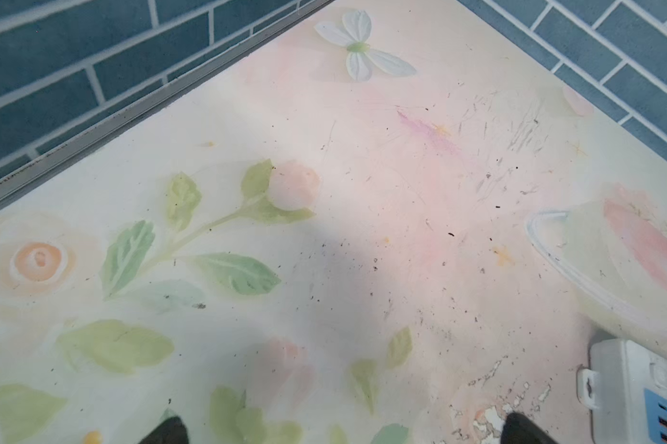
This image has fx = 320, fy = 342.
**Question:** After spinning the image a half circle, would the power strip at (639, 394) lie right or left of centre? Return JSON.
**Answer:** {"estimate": "left"}

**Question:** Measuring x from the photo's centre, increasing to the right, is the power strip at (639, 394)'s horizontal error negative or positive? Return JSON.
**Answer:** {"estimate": "positive"}

